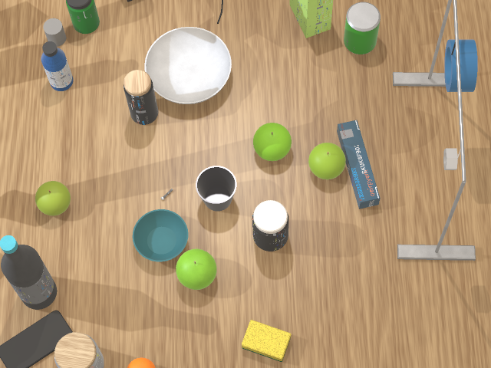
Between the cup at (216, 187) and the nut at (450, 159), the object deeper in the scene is the cup.
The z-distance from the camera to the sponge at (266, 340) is 231 cm.
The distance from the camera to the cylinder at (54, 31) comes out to 256 cm.
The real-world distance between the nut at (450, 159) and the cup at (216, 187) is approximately 56 cm.
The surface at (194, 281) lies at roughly 232 cm from the camera.
